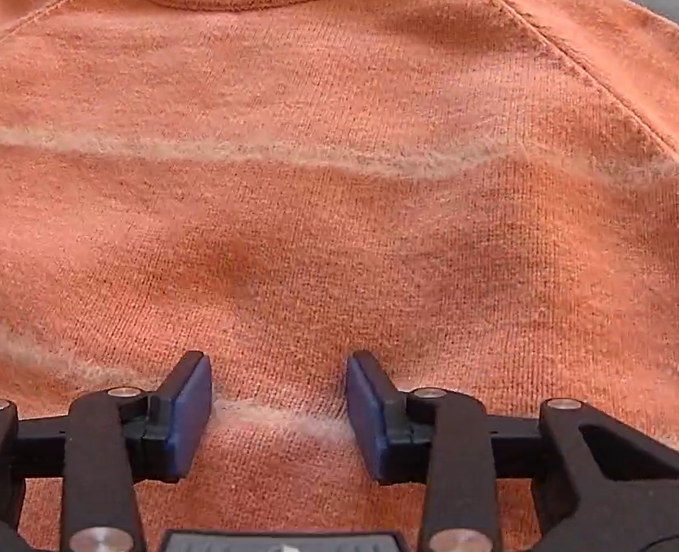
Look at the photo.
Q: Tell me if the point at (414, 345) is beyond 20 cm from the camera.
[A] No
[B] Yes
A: A
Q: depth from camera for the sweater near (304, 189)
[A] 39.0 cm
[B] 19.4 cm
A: B
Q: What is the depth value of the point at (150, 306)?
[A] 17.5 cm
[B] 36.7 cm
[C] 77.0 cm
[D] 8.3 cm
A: A
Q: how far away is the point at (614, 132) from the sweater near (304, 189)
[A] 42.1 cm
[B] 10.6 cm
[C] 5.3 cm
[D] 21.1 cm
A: B
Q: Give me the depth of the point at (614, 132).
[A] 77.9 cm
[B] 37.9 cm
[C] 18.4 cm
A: C
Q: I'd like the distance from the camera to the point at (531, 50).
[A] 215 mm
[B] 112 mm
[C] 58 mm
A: A
